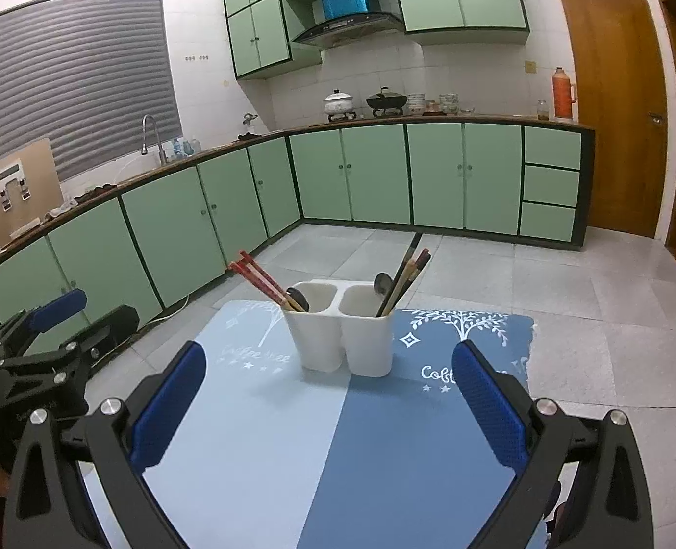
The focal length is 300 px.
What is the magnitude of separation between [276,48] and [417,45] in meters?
1.097

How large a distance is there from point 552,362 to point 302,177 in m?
2.076

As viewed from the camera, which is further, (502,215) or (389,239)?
(389,239)

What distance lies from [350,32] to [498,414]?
2.398 meters

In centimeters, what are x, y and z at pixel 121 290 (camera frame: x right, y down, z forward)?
(-110.7, 9.8, 125.3)

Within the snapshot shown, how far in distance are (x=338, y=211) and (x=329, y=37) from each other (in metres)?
1.389

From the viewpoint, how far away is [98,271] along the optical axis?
44.25 inches

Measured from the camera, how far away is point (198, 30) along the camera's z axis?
1.659 m

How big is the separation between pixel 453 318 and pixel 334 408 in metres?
0.262

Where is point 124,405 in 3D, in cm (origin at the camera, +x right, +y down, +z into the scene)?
(-6.3, 4.0, 6.7)

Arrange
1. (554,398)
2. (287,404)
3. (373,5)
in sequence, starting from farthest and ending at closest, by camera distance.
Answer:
(373,5), (554,398), (287,404)

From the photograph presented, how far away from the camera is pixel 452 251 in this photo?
174.2 cm

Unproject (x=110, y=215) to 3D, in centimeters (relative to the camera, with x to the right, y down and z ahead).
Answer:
(-110.6, -27.5, 113.4)

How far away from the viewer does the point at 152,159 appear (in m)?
1.714

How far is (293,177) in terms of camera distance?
2288mm

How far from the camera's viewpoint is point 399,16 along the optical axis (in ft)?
4.879

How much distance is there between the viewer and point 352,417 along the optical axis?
37.1 centimetres

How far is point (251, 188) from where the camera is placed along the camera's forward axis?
1.910 m

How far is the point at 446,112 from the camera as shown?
1.588m

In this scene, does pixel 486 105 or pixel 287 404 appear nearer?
pixel 287 404

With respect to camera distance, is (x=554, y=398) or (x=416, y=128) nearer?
(x=554, y=398)

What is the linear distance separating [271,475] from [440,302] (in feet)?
3.911

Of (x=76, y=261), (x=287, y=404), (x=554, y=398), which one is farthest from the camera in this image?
(x=76, y=261)
